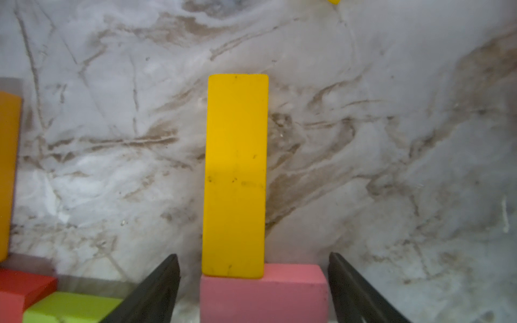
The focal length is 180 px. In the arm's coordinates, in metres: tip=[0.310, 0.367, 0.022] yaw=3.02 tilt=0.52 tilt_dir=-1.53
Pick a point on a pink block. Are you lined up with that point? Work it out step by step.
Pink block: pixel (284, 297)
Spot straight below the gripper: (255, 263)
Gap right in the image ≈ 0.014 m
Gap up in the image ≈ -0.010 m
Image right, in the arm's axes = (cos(yaw), sin(yaw)) = (cos(3.02), sin(3.02)) = (-0.993, 0.121)
Image up, in the arm's axes = (-sin(yaw), cos(yaw)) = (-0.121, -0.993)
Move = gap right × image right + gap up × image up = 0.014 × (-0.993, 0.121) + (-0.010) × (-0.121, -0.993) = (-0.013, 0.012) m
Goal = tip + move = (0.310, 0.367) + (-0.013, 0.012) = (0.297, 0.379) m
Length of the move = √((-0.013)² + 0.012²) = 0.018 m
Lined up (within 0.02 m)? 0.018 < 0.02, so yes
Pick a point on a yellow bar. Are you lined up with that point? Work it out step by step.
Yellow bar: pixel (234, 218)
Spot straight below the gripper: (255, 263)
Gap right in the image ≈ -0.009 m
Gap up in the image ≈ 0.024 m
Image right, in the arm's axes = (cos(yaw), sin(yaw)) = (cos(3.02), sin(3.02)) = (-0.993, 0.121)
Image up, in the arm's axes = (-sin(yaw), cos(yaw)) = (-0.121, -0.993)
Move = gap right × image right + gap up × image up = -0.009 × (-0.993, 0.121) + 0.024 × (-0.121, -0.993) = (0.006, -0.025) m
Goal = tip + move = (0.310, 0.367) + (0.006, -0.025) = (0.316, 0.342) m
Length of the move = √(0.006² + (-0.025)²) = 0.026 m
Lined up (within 0.02 m)? 0.026 ≥ 0.02, so no
